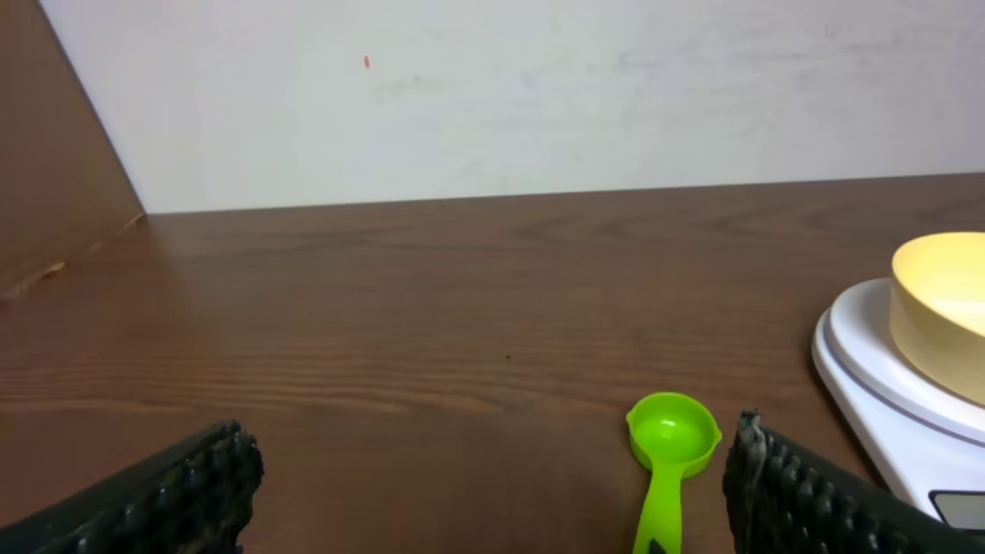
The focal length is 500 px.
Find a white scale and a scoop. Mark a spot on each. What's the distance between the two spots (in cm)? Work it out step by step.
White scale: at (918, 425), depth ≈ 25.6 cm
Scoop: at (674, 436), depth ≈ 27.8 cm
Gap across the image ≈ 11.9 cm
Depth gap = 27.8 - 25.6 = 2.2 cm
Distance = √(gap across the image² + depth gap²) = √(11.9² + 2.2²) = 12.1 cm
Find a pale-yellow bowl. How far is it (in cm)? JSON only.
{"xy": [939, 262], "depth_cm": 29.5}
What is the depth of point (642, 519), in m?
0.235
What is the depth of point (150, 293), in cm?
49.1
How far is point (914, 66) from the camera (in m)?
0.506
